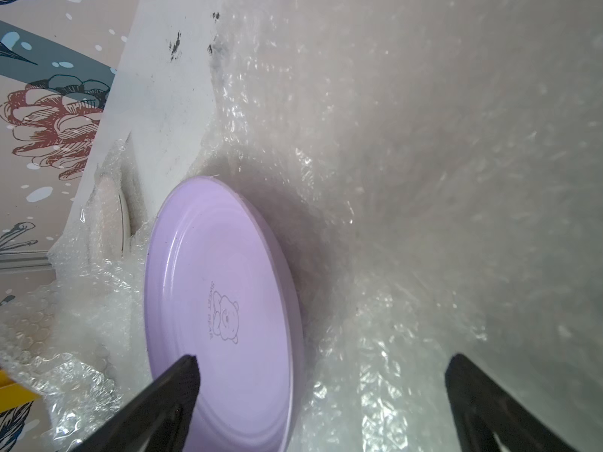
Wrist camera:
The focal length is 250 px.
Depth to the spot at pixel column 417, row 113, please. 4.5 in.
Depth to the spot at pixel column 303, row 147, please. 6.3 in.
Depth to the spot at pixel column 228, row 415, please. 8.3 in.
Depth to the spot at pixel column 491, row 401, please. 2.7 in.
Depth to the spot at pixel column 547, row 71, please. 3.3 in.
Depth to the spot at pixel column 554, row 262, please. 3.3 in.
